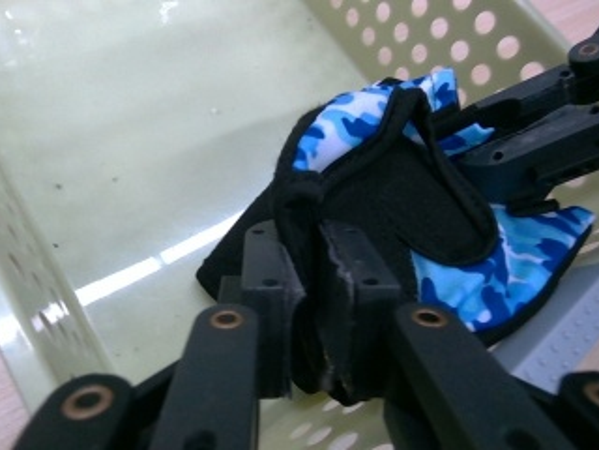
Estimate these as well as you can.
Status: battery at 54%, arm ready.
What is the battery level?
54%
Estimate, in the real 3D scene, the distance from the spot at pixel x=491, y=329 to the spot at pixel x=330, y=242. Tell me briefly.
I get 5.5 centimeters.
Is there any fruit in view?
No, there is no fruit in view.
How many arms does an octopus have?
An octopus has eight arms.
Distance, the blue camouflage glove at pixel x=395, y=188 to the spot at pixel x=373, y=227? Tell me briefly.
They're about 1.2 centimeters apart.
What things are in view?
A black and blue camouflage glove, a pale perforated basket and black robot grippers are in view.
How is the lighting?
The scene is brightly lit, with shiny reflections on the bottom of the basket.
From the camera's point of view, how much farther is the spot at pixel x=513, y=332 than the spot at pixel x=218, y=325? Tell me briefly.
Around 4.9 centimeters, I think.
